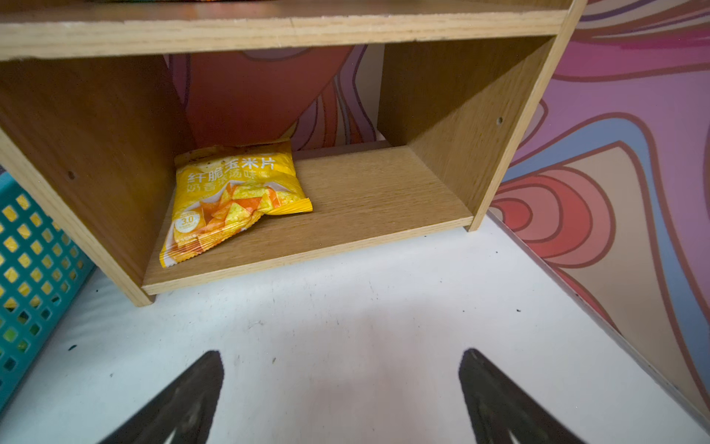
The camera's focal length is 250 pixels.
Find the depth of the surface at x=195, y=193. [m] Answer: Approx. 0.236 m
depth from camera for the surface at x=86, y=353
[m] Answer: Approx. 0.175 m
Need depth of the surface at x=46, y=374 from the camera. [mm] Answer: Approx. 165 mm
